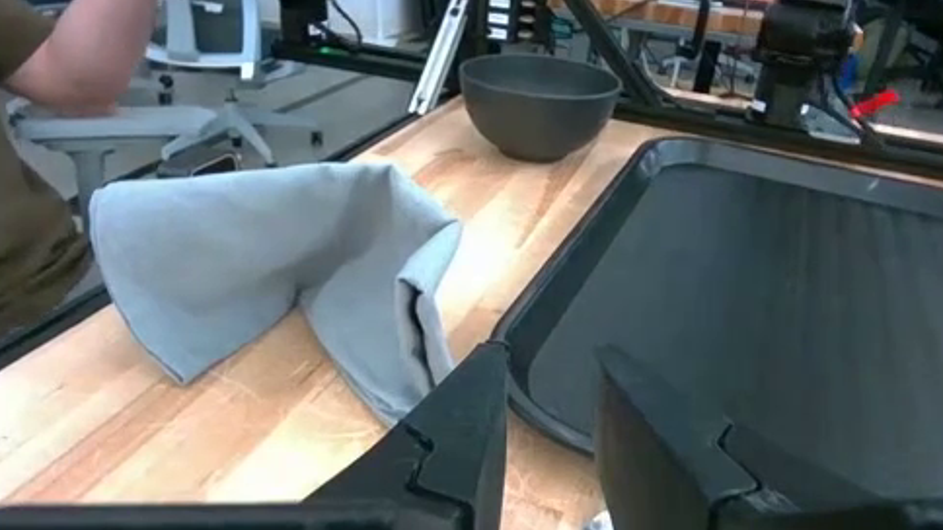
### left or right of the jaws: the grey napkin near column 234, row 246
left

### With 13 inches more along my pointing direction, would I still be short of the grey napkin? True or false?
False

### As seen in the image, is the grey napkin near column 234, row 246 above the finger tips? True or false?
True

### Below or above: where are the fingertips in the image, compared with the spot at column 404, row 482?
Above

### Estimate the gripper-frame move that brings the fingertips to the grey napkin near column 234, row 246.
5.5 inches left / 1.6 inches down / 7.6 inches forward

